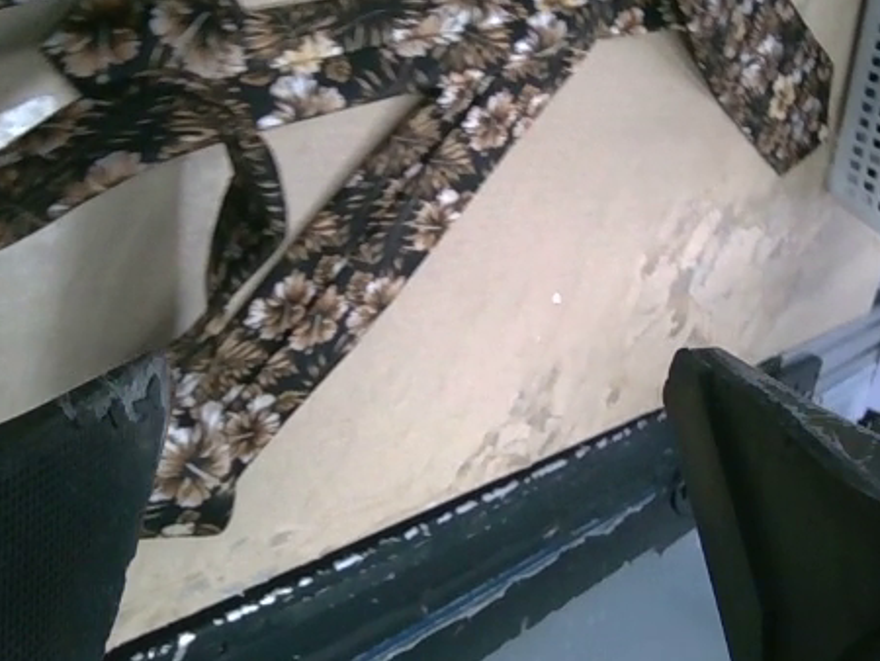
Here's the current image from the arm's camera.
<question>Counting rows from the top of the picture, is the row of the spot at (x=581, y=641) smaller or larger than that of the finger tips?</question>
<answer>larger</answer>
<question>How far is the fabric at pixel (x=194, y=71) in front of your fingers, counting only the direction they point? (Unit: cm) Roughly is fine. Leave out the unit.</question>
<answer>9</answer>
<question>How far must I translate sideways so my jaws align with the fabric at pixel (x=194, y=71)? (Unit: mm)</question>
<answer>left by 65</answer>
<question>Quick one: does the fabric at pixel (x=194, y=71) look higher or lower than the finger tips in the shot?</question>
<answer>higher</answer>
